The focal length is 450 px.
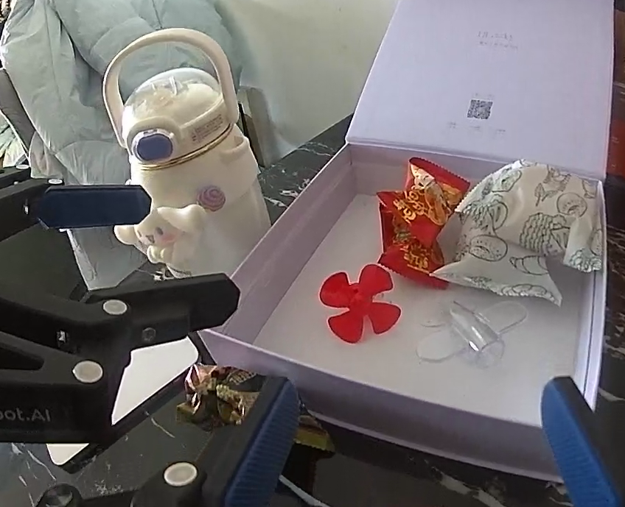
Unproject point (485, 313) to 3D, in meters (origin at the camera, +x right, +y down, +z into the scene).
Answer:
(0.119, 0.042, 0.295)

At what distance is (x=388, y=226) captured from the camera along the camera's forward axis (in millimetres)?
344

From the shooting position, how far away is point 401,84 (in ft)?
1.283

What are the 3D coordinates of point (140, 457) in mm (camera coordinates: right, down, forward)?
(-123, 132, 269)

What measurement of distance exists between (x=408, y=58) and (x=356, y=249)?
0.191 metres

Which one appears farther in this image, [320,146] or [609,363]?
[320,146]

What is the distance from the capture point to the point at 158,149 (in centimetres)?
27.6

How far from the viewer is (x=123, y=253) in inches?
33.10

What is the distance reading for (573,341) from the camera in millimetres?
260

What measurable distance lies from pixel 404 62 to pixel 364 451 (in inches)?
13.35

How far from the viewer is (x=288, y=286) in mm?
353

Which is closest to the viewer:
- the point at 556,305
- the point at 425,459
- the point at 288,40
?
the point at 425,459

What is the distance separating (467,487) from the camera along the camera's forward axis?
0.213 m

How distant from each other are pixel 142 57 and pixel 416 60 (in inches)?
23.07

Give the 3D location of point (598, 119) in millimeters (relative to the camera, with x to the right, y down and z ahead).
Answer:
(228, -114, 305)

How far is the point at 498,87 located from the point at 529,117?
0.041 meters

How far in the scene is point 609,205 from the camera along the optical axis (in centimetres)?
35.7

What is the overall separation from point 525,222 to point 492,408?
119 mm

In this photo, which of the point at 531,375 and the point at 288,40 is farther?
the point at 288,40

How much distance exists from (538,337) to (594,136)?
17.4 centimetres

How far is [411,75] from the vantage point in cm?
39.0

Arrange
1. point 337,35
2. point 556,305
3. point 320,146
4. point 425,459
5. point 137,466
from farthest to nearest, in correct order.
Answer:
point 337,35, point 320,146, point 556,305, point 137,466, point 425,459

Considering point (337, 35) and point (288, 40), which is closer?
point (337, 35)
